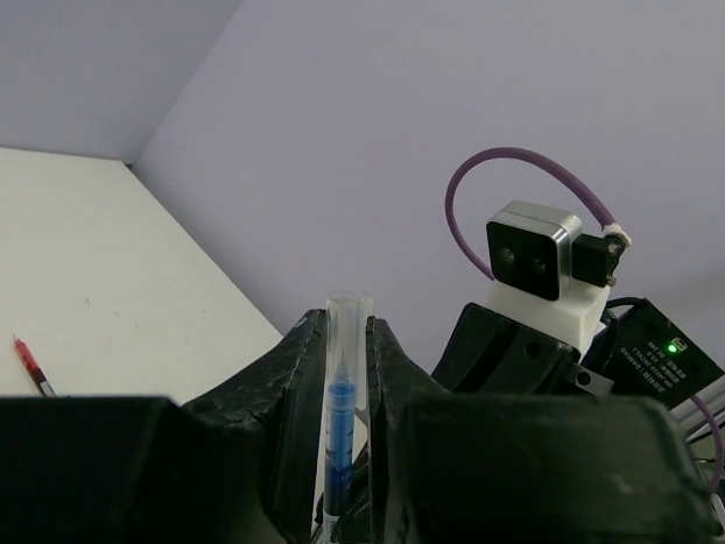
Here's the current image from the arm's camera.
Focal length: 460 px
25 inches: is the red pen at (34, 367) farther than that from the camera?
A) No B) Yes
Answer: A
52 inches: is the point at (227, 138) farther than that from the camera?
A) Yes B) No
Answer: B
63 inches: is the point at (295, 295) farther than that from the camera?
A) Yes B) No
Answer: B
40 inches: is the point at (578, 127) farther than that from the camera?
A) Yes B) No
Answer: B
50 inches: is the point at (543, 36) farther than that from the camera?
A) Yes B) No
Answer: B
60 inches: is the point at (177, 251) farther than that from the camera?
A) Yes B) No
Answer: B
